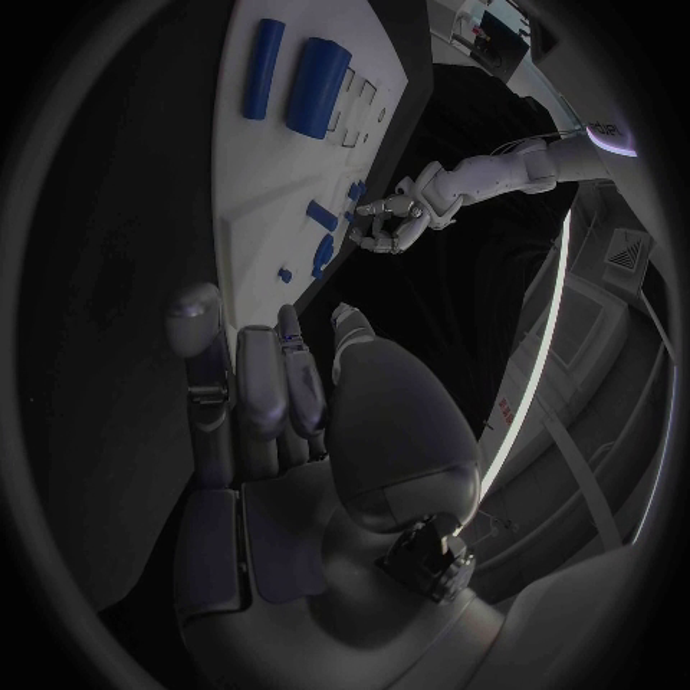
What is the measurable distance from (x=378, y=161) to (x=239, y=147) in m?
0.435

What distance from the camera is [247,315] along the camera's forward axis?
191 millimetres

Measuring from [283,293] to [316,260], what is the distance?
10.0 cm

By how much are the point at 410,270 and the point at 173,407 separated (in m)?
0.902

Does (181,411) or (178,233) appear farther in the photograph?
(181,411)

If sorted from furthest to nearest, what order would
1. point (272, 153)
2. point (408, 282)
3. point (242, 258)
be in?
point (408, 282) > point (242, 258) > point (272, 153)

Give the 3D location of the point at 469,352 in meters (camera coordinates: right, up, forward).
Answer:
(0.690, -0.034, 0.892)

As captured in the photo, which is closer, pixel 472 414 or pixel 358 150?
pixel 358 150

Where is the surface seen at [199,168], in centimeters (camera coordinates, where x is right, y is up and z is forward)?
(-7.5, 7.6, 7.1)

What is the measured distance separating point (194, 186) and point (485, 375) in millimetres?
1277

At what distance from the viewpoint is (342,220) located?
378 mm

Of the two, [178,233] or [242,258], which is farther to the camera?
[242,258]

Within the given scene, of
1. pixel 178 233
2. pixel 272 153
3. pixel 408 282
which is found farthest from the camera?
pixel 408 282

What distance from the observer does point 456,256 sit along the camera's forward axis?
810 mm

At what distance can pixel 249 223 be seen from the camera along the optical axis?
12.1cm

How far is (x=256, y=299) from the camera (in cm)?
19.4

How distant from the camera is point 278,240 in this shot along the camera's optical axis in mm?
178

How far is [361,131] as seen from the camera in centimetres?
20.2

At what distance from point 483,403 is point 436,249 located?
0.780m

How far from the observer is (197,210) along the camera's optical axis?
0.281 feet

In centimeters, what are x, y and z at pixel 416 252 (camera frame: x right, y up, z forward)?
(36.0, 34.7, 82.6)

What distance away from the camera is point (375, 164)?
380 millimetres

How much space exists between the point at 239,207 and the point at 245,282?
5.6 centimetres
